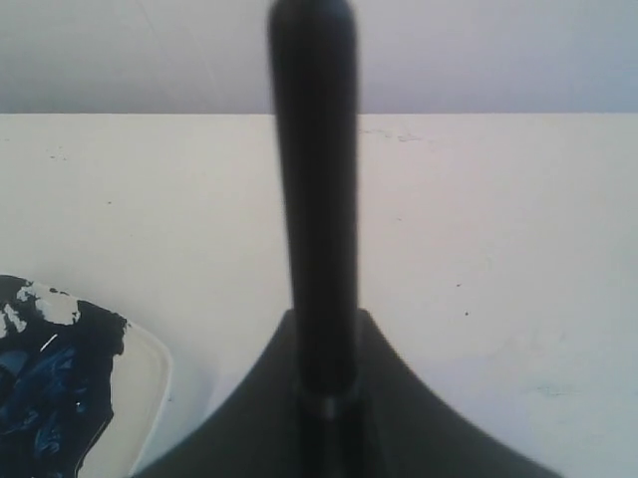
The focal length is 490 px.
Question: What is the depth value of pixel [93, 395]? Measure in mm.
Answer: 350 mm

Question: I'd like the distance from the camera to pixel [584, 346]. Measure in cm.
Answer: 30.2 cm

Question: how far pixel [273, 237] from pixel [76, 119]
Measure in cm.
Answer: 36.2 cm

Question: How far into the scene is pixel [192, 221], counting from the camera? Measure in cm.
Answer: 45.2 cm

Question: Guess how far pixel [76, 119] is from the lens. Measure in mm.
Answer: 620 mm

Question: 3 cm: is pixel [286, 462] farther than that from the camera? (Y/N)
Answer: Y

